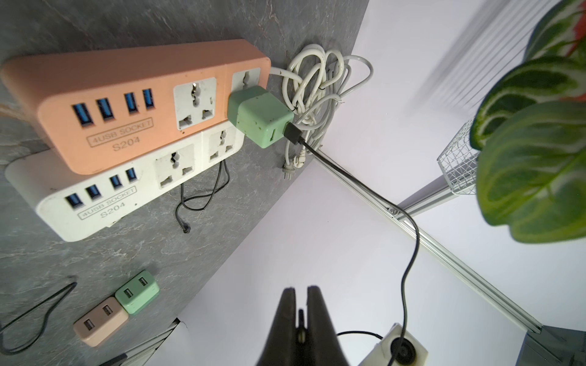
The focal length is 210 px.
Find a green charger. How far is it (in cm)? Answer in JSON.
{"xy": [258, 116], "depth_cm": 16.7}
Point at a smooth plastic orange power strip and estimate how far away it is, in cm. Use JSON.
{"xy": [127, 104], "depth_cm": 11.4}
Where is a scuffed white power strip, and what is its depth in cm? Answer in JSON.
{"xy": [95, 202], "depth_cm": 13.2}
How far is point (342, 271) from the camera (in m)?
0.74
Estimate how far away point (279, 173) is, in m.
0.54
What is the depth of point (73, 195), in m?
0.12
